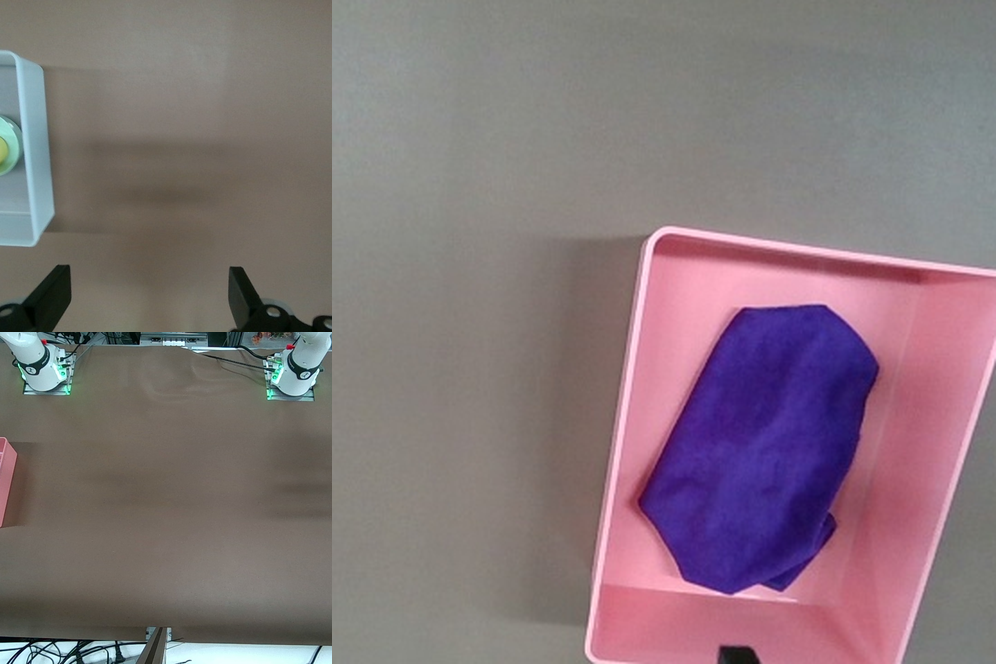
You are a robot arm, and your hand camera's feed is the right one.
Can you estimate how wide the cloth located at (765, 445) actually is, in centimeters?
about 14.9 centimeters
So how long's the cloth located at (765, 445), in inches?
about 9.8 inches
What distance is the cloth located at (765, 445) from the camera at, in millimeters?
about 565 millimeters
